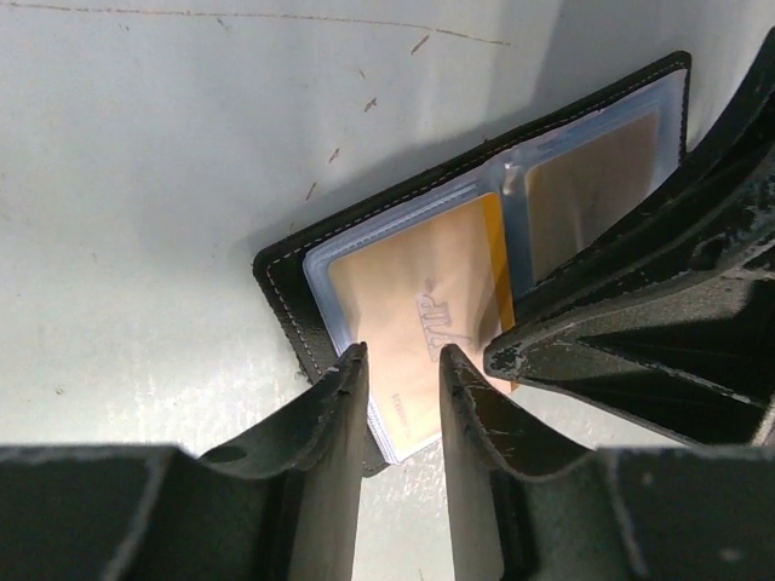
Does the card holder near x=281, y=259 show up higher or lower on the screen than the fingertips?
higher
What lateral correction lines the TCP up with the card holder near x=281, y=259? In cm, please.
left 3.2
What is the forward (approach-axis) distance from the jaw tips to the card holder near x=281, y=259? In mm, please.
13
